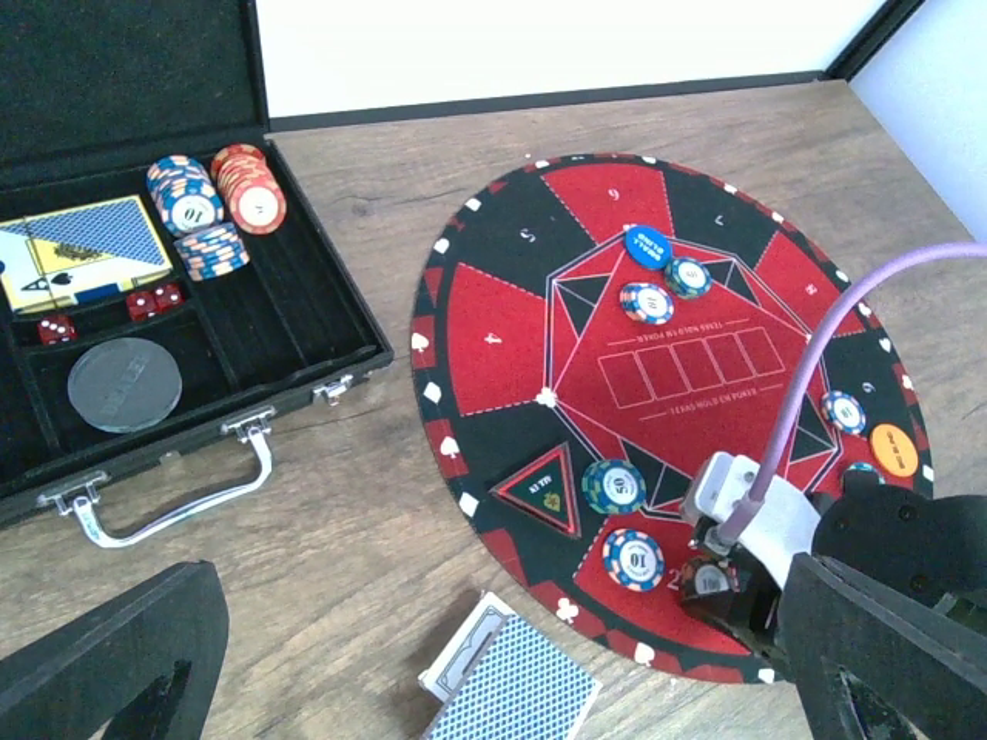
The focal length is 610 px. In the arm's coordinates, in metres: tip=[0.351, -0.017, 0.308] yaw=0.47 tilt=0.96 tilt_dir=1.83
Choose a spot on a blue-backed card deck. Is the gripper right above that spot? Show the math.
Blue-backed card deck: at (94, 250)
Where the gripper would land: (361, 670)
Gap right in the picture ≈ -0.197 m
Gap up in the picture ≈ 0.242 m
Picture right, in the arm's axes = (cos(yaw), sin(yaw)) = (cos(0.47), sin(0.47)) = (0.892, 0.453)
Picture up, in the arm's axes = (-sin(yaw), cos(yaw)) = (-0.453, 0.892)
Move = gap right × picture right + gap up × picture up = -0.197 × (0.892, 0.453) + 0.242 × (-0.453, 0.892) = (-0.285, 0.127) m
Goal = tip + move = (0.351, -0.017) + (-0.285, 0.127) = (0.066, 0.110) m
Length of the move = √((-0.285)² + 0.127²) = 0.312 m
Lined up (within 0.02 m)? 0.312 ≥ 0.02, so no
